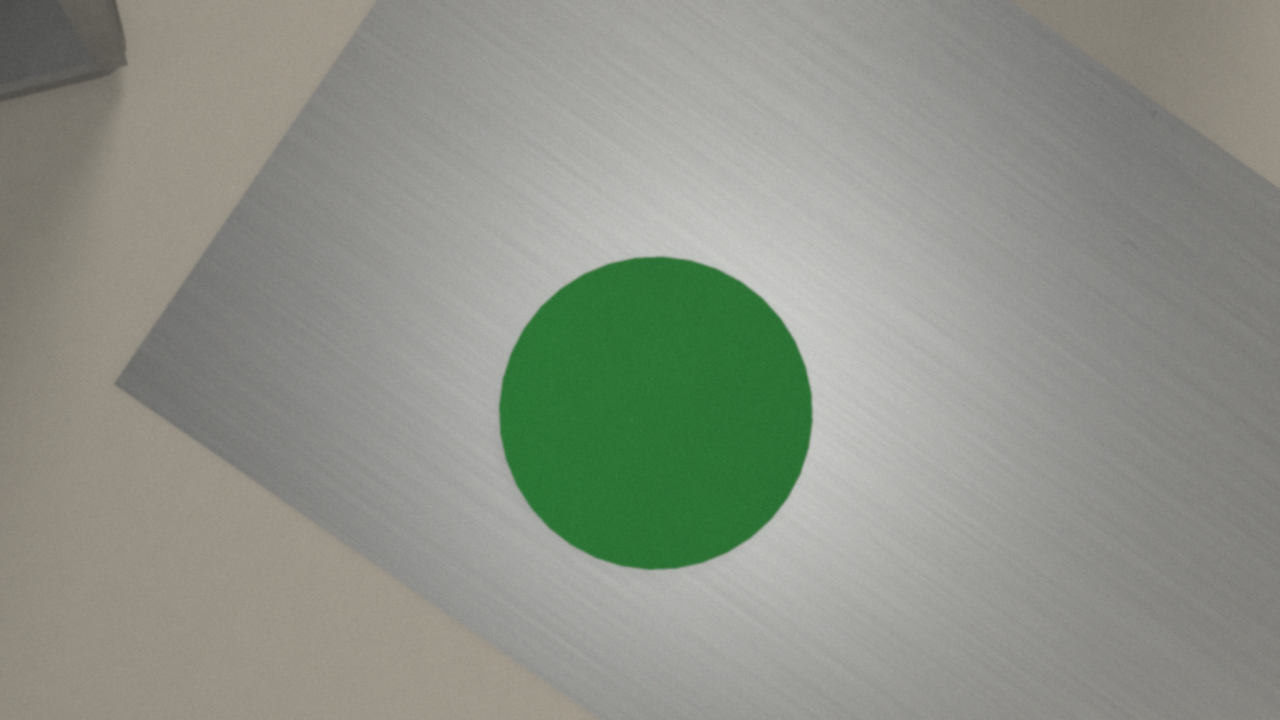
<question>the depth at the surface at column 657, row 406? A rough figure will do.</question>
<answer>0.40 m</answer>
<question>I'd like the distance from the camera to the surface at column 982, row 456. A rough figure will do.</question>
<answer>0.41 m</answer>
<question>Can you estimate how far the coaster at column 655, row 413 is from the surface at column 1086, row 143? A rough figure will do.</question>
<answer>0.15 m</answer>
<question>what is distance of the coaster at column 655, row 413 to the camera
A rough figure will do.</question>
<answer>0.40 m</answer>
<question>Please tell me the depth of the surface at column 638, row 384 as seen from the camera. A rough figure will do.</question>
<answer>0.40 m</answer>
<question>What's the distance to the surface at column 153, row 362 from the camera position? A rough figure will do.</question>
<answer>0.41 m</answer>
